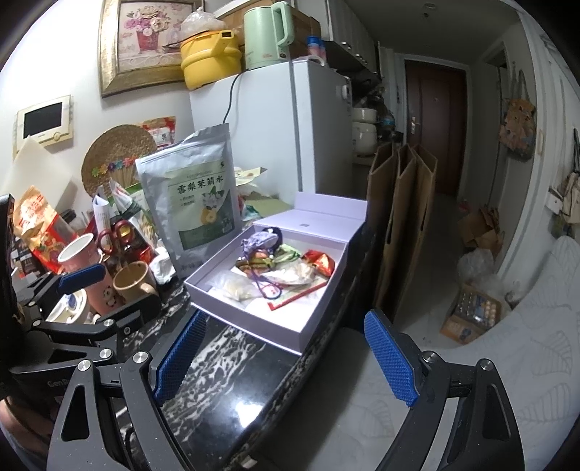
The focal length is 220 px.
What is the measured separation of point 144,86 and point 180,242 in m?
0.672

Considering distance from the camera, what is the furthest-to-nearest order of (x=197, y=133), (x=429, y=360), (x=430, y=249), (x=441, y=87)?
(x=441, y=87) → (x=430, y=249) → (x=197, y=133) → (x=429, y=360)

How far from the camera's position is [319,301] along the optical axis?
0.996 feet

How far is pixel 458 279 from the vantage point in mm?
1195

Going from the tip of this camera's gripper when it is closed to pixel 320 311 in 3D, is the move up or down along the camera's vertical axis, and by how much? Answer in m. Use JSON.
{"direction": "down", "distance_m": 0.062}

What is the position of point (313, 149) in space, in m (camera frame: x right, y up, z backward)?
(0.078, 0.271, -0.575)

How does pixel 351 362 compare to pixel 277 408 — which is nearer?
pixel 277 408

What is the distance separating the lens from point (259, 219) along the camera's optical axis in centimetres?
57.0

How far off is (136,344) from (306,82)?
706 mm

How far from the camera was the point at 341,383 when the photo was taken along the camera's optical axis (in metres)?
0.476

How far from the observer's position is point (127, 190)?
1.697ft

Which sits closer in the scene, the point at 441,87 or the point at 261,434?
the point at 261,434

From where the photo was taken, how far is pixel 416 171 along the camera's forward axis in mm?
765

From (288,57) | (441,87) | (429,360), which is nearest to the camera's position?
(429,360)

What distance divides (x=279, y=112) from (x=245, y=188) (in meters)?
0.260

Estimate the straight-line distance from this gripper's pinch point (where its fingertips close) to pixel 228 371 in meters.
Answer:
0.218

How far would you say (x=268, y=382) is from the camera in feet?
0.856

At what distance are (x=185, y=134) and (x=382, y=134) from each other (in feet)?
6.081

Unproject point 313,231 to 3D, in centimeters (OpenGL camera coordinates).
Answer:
(5.8, 3.3, -45.5)

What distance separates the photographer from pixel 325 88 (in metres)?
0.550

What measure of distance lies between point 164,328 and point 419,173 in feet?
3.058

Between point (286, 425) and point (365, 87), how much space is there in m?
2.796

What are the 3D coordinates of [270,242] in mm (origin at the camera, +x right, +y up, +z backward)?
(-28, 9, -426)

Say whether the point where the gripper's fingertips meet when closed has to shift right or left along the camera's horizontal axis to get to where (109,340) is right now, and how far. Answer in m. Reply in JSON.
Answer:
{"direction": "left", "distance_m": 0.095}

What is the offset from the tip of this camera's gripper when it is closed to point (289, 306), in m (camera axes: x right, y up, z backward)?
(0.006, -0.063, -0.238)

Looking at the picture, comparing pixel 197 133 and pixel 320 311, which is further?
pixel 197 133

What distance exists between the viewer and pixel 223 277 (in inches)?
15.80
